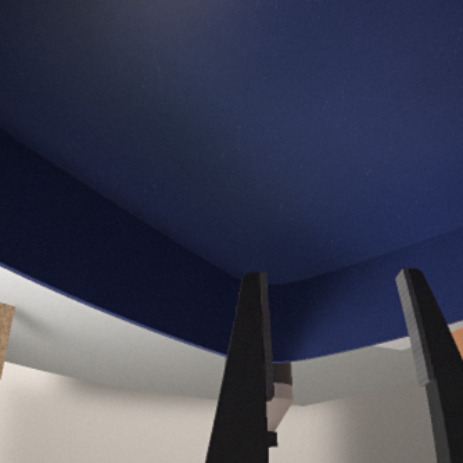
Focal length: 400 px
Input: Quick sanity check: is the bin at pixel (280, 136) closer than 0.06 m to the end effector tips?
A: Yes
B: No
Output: B
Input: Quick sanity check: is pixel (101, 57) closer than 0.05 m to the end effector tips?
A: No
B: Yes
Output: A
